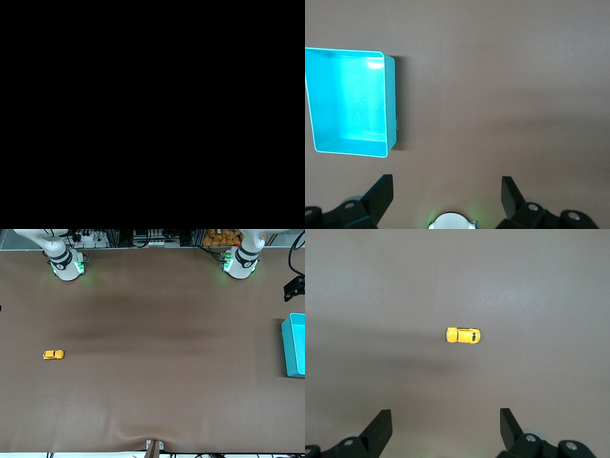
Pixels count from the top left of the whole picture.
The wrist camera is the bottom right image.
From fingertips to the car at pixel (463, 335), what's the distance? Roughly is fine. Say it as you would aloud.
Sixteen inches
